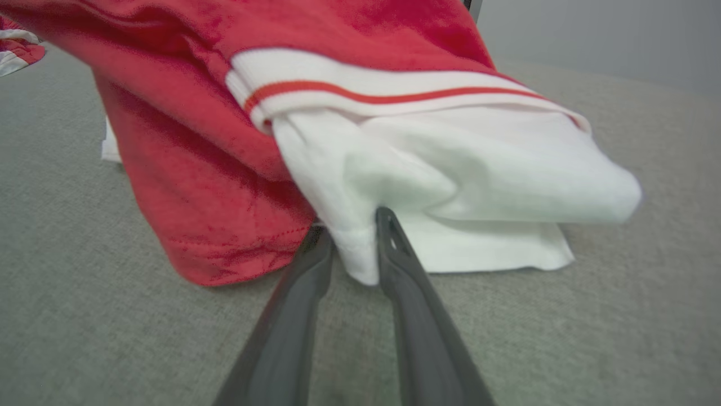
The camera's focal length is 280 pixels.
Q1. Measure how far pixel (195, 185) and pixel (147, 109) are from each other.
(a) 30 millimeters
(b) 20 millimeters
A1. a

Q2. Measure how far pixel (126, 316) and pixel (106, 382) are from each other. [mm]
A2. 22 millimeters

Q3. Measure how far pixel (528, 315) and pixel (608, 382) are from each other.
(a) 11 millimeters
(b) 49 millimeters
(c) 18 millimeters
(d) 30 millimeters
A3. d

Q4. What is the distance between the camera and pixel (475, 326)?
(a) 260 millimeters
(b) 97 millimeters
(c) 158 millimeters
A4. b

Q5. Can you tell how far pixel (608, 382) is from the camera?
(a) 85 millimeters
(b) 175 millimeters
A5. a

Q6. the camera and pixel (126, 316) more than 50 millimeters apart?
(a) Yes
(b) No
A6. a

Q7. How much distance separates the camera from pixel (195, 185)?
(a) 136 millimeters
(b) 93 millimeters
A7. b

